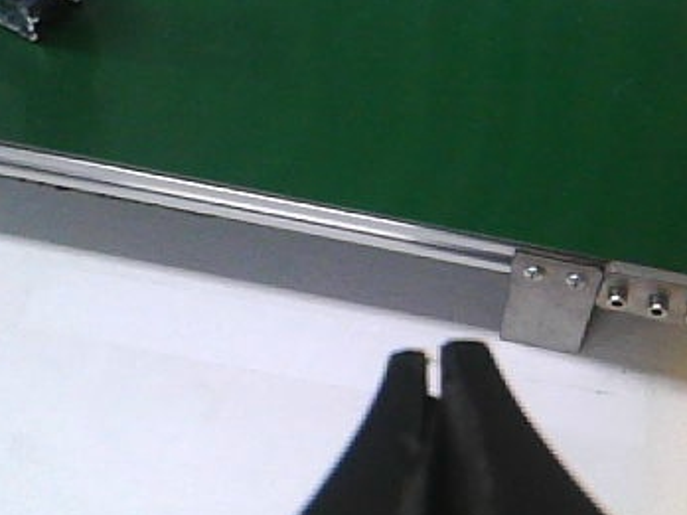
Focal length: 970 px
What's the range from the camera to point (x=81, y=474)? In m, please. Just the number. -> 0.392
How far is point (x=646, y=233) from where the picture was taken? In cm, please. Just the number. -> 35.1
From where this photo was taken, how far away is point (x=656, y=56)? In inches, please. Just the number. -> 15.5
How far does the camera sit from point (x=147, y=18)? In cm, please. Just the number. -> 41.7
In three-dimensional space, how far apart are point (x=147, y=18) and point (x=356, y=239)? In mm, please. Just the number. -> 138
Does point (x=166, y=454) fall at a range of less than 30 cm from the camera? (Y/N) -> N
